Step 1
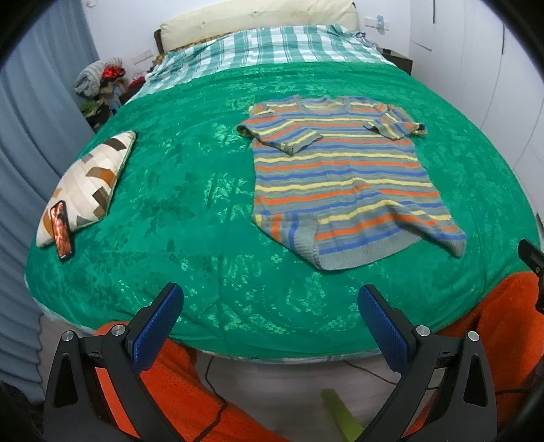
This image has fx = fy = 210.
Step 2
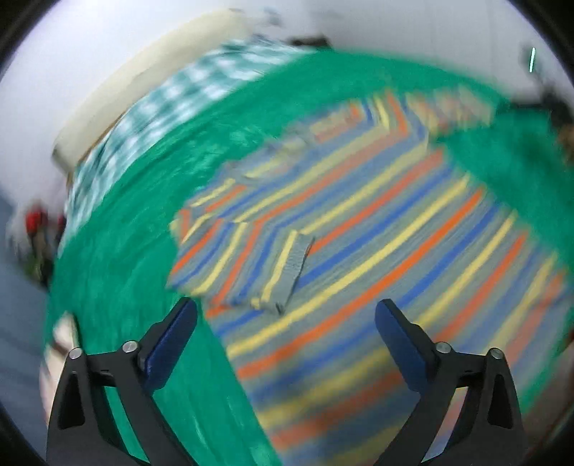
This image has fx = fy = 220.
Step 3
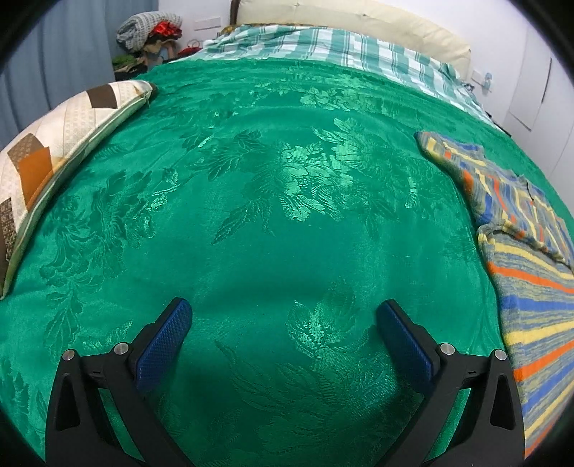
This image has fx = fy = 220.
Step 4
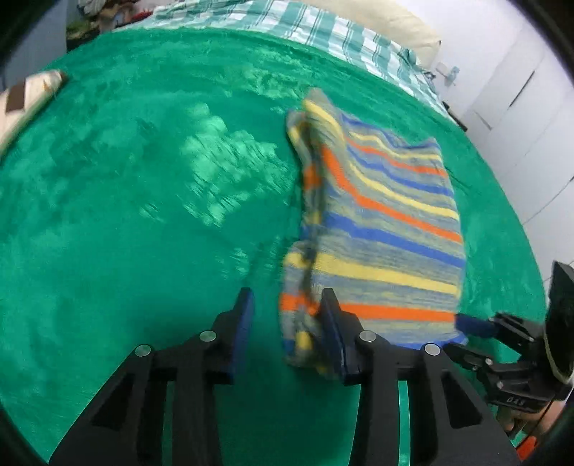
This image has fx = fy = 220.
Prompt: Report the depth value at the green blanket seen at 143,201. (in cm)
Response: About 12.6 cm.

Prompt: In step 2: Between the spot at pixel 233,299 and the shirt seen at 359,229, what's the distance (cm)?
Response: About 16.4 cm.

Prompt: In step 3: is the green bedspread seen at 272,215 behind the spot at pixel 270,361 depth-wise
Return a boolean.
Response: True

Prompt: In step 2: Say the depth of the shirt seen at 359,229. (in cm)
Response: About 24.2 cm.

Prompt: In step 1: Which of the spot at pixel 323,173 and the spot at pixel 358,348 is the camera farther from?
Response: The spot at pixel 323,173.

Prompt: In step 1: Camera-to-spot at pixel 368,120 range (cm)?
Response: About 46.3 cm.

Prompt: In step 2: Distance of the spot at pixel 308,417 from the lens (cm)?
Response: About 15.4 cm.

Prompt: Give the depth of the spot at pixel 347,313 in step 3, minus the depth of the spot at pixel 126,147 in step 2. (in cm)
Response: -83.9 cm.

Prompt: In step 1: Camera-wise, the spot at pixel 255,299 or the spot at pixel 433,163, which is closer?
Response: The spot at pixel 255,299.

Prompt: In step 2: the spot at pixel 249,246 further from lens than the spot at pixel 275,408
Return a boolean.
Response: True

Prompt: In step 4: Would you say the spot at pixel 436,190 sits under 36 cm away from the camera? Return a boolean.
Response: True

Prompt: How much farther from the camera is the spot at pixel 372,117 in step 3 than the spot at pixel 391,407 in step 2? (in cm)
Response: 9.7 cm.

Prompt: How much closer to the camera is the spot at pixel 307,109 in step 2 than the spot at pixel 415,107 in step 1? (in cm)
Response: 7.6 cm.

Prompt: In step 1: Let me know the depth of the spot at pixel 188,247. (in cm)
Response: About 32.2 cm.

